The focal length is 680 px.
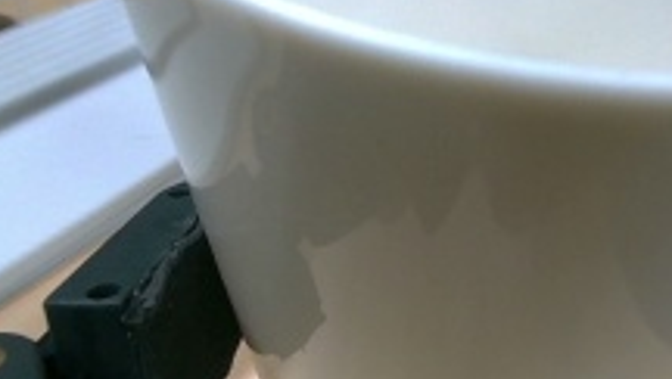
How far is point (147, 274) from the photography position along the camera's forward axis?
0.258 feet

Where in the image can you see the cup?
(589, 197)

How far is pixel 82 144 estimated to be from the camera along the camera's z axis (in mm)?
312

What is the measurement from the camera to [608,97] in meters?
0.035

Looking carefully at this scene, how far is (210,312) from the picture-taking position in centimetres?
8.9

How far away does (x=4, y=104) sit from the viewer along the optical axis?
1.101ft

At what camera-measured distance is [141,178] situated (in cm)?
29.5

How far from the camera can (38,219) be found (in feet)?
0.905

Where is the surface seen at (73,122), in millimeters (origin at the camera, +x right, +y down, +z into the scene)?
(-115, -29, 324)

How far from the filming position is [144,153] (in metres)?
0.307
